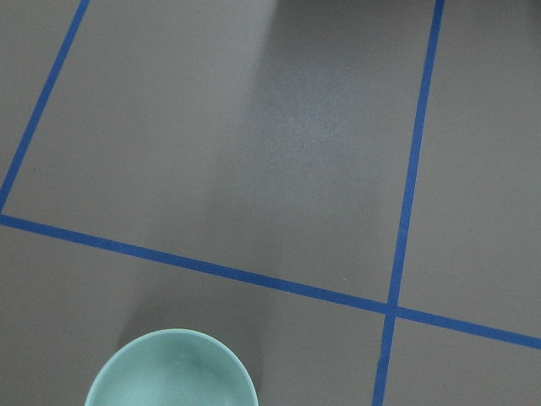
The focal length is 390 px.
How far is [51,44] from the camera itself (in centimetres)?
42.7

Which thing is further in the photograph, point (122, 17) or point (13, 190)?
point (122, 17)

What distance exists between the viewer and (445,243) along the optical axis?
1.293 feet

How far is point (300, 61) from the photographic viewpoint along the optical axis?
1.426 ft

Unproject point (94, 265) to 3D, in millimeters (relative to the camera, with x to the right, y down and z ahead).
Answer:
(-170, 61, 376)

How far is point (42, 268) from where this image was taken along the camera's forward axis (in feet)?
1.226

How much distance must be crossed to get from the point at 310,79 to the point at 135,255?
0.858ft

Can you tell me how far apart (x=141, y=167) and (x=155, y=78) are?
0.101 meters

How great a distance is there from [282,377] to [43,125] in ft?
1.148

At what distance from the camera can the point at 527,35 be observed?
45.3cm

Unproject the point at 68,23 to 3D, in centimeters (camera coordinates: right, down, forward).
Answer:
(-22.7, -19.9, 43.4)

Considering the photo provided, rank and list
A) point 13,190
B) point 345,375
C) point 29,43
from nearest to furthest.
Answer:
1. point 345,375
2. point 13,190
3. point 29,43

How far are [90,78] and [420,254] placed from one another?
0.393 metres

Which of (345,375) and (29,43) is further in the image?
(29,43)

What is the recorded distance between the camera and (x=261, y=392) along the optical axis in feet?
1.171

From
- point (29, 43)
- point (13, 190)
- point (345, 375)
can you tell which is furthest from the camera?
point (29, 43)

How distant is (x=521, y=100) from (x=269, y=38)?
0.291 m

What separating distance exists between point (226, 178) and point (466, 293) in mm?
265

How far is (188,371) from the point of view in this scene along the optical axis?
0.355 metres

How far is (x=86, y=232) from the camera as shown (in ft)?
1.258

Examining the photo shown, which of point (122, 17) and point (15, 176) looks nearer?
point (15, 176)

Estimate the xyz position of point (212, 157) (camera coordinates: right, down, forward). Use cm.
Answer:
(-6.0, -4.6, 40.6)

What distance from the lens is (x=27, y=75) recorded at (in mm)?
418
